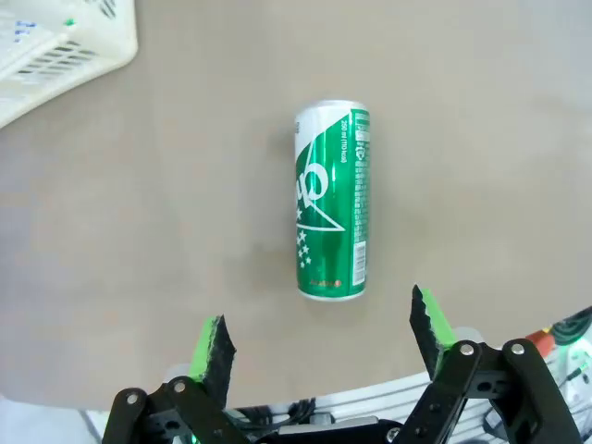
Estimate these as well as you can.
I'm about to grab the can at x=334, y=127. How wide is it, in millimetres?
The estimated width of the can at x=334, y=127 is 48 millimetres.

